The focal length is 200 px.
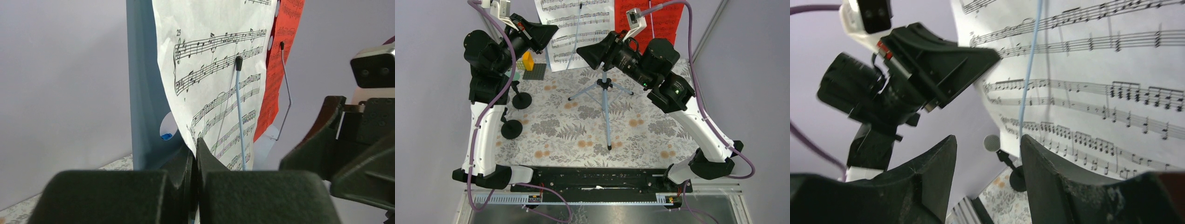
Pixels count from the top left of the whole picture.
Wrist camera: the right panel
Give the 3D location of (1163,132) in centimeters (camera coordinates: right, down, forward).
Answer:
(10.2, 1.0, 11.7)

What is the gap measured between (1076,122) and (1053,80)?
41mm

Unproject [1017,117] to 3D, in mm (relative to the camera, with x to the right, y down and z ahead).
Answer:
(33, 3, 234)

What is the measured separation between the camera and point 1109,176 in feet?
0.540

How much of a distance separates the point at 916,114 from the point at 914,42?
14.5 centimetres

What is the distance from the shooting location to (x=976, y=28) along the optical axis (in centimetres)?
20.9

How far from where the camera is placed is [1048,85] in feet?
0.591

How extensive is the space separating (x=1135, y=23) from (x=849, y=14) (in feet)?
0.870

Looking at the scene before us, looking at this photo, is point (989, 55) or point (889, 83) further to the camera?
point (889, 83)

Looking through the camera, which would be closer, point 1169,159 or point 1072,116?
point 1169,159

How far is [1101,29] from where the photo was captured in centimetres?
11.9

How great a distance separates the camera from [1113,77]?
12.8cm

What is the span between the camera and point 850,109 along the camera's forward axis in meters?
0.275

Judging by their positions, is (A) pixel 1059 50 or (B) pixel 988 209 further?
(B) pixel 988 209

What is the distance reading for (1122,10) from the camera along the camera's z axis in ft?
0.351

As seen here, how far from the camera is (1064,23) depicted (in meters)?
0.136

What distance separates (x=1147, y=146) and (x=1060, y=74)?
0.256 feet
